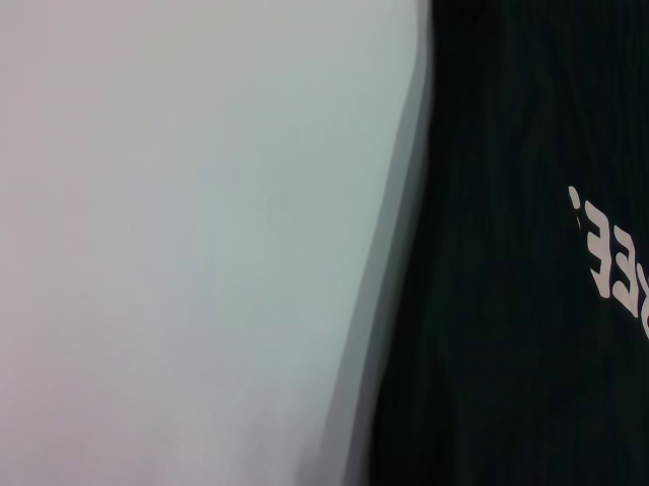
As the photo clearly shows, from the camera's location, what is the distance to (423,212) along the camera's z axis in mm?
250

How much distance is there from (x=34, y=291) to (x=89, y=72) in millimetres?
58

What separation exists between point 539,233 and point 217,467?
203 mm

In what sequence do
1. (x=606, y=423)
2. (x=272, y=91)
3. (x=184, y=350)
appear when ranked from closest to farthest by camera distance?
(x=184, y=350) < (x=272, y=91) < (x=606, y=423)

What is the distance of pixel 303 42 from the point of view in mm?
217

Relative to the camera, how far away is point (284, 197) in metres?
0.199

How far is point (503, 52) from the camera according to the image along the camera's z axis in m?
0.299

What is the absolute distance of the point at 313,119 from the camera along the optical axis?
0.214 metres

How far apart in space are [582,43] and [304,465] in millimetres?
323

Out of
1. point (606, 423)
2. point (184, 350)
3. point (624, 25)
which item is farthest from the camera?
point (624, 25)

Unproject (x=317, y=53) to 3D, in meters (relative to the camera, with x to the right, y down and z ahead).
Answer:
(0.000, -0.069, 0.221)

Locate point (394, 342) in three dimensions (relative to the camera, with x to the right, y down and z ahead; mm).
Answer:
(28, 35, 225)

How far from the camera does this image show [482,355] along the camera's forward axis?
247mm

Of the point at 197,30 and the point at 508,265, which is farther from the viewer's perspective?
the point at 508,265

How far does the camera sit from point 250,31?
20.0 centimetres

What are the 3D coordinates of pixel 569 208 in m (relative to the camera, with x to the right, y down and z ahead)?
(0.135, -0.021, 0.333)

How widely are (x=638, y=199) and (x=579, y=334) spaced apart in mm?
148

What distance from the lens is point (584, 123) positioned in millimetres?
369

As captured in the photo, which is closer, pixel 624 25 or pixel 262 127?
pixel 262 127

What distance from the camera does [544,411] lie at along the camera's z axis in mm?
276

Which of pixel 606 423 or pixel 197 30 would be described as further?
pixel 606 423

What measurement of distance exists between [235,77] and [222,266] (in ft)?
0.198

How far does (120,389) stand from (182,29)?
10.3 cm
